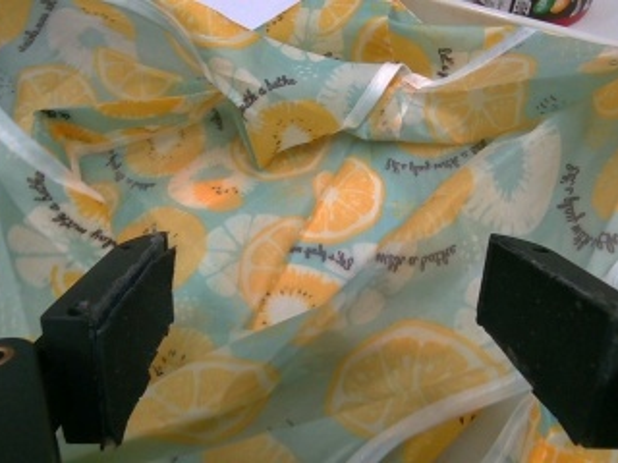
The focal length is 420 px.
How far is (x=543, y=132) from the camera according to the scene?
14.5cm

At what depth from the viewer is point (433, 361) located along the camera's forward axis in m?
0.130

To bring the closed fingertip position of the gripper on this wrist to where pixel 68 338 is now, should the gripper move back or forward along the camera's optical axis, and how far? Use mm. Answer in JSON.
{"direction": "back", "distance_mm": 52}

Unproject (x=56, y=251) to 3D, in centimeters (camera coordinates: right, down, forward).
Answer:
(-7.9, 0.6, 12.8)

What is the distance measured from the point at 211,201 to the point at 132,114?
0.191ft

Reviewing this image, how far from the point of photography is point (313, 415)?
115 mm

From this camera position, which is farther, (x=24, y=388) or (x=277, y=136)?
(x=277, y=136)

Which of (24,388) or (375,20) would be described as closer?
(24,388)

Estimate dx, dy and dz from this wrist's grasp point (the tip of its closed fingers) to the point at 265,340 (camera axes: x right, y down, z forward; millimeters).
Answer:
(-19, 28, 24)

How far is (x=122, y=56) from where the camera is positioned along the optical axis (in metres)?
0.213

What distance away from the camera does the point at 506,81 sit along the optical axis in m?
0.165

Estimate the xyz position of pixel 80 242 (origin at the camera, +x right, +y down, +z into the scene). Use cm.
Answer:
(-7.6, 0.4, 13.5)

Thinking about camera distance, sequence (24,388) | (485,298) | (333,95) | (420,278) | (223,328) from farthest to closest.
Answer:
(333,95) > (223,328) > (420,278) > (485,298) > (24,388)

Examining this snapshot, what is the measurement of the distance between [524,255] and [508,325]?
0.015m

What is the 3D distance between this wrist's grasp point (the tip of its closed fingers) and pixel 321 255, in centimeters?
6.8

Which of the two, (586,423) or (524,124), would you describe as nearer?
(586,423)

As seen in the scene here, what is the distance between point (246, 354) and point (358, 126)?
122 mm

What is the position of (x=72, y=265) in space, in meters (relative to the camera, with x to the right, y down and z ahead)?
(-0.074, 0.011, 0.127)

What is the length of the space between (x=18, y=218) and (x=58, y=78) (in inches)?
4.41

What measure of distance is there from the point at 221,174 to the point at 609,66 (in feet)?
0.530

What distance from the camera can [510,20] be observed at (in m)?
0.199

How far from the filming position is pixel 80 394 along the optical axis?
0.064 metres

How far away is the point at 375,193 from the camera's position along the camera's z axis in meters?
0.197

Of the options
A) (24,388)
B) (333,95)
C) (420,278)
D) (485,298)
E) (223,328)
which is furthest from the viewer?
(333,95)

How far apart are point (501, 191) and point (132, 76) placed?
195 millimetres

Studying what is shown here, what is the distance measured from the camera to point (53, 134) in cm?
20.4

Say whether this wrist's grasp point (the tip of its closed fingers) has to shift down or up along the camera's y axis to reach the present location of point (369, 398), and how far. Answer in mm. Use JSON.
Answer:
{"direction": "down", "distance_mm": 41}
